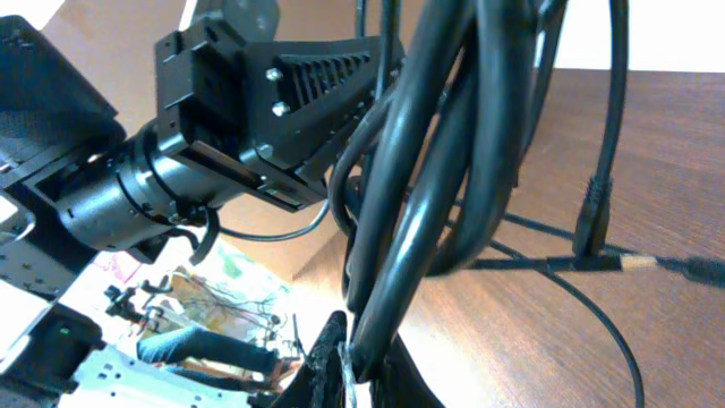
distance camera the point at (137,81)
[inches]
32.4 inches.
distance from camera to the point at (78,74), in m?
0.192 meters.
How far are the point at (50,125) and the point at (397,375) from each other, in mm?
208 millimeters.
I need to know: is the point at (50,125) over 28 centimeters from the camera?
No.
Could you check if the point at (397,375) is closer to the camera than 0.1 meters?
Yes.
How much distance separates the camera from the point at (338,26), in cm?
86.8 centimeters.
